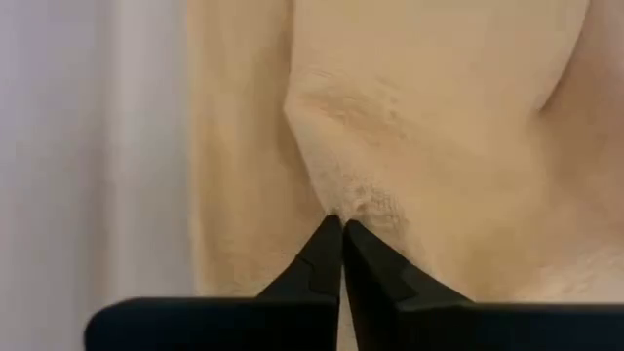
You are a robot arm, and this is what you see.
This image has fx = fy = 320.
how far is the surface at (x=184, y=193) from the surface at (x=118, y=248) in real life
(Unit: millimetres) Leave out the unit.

38

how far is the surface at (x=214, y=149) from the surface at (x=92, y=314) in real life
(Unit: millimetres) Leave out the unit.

91

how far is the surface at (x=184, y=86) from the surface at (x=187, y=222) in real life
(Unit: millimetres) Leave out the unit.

65

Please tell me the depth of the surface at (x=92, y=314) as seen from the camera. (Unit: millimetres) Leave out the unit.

140

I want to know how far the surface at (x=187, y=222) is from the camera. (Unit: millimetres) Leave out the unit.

150

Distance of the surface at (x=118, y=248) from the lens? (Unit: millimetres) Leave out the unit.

143

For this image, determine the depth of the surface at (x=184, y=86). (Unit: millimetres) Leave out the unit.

148

